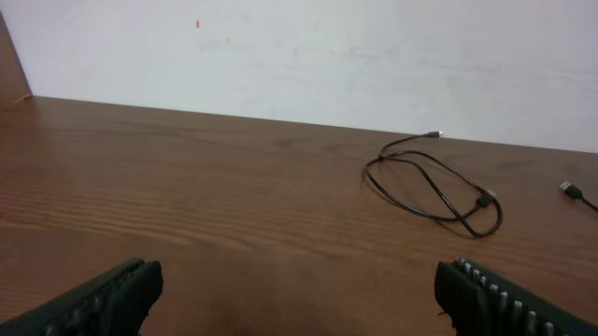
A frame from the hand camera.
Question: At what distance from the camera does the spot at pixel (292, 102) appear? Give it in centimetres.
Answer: Roughly 59.7 centimetres.

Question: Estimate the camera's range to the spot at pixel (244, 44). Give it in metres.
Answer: Roughly 0.547 metres.

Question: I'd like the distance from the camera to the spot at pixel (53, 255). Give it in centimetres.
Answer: Roughly 29.0 centimetres.

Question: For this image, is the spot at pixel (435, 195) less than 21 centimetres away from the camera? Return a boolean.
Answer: False

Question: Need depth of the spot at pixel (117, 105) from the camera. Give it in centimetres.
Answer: Roughly 60.7 centimetres.

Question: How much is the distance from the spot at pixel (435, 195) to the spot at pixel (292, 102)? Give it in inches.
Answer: Roughly 12.4 inches.

